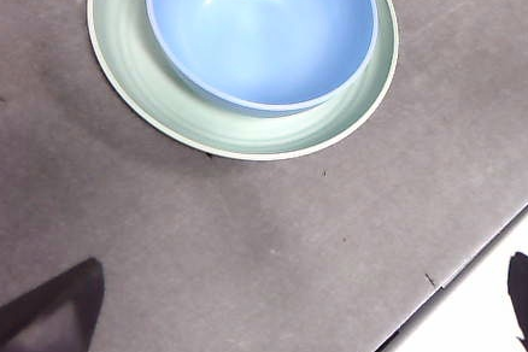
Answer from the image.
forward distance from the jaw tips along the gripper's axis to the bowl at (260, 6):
285 mm
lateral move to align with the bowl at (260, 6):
34 mm to the left
